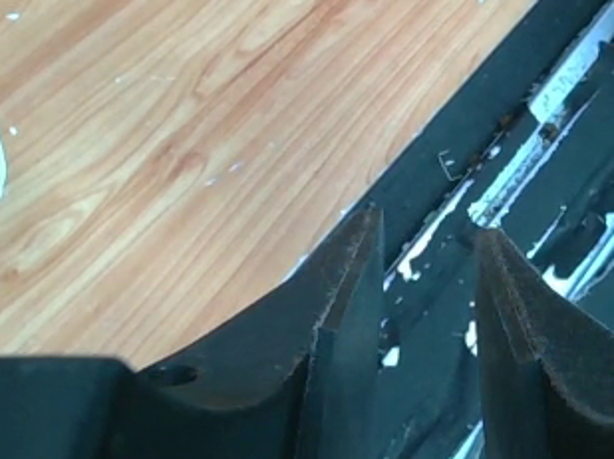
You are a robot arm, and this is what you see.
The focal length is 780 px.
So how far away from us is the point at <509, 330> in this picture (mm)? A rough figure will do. 92
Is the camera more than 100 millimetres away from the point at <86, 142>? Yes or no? Yes.
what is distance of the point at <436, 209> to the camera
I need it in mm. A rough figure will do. 310
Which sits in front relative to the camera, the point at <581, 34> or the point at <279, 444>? point at <279, 444>
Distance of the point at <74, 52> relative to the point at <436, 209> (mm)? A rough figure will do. 153
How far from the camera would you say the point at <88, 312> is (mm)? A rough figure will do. 294
